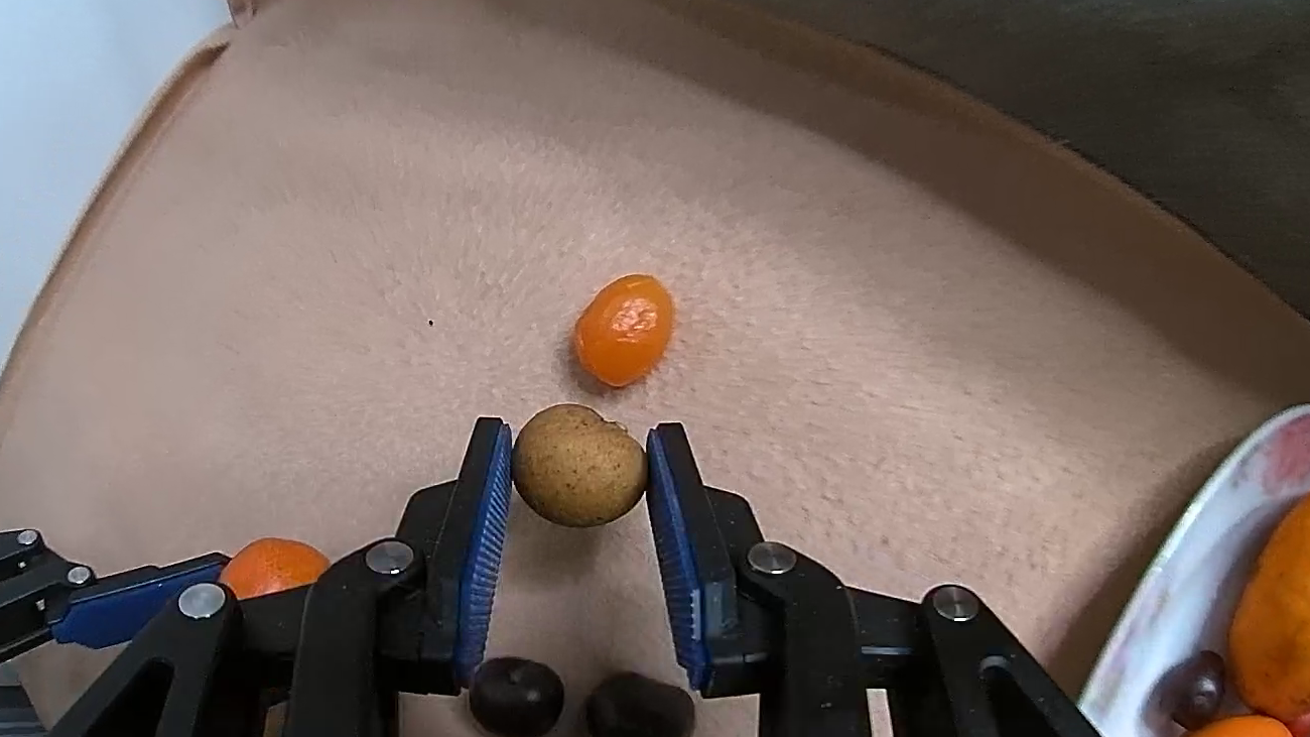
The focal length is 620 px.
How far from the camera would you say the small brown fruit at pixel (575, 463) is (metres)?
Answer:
Roughly 0.111 m.
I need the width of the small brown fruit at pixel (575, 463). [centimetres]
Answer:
Close to 2.6 cm.
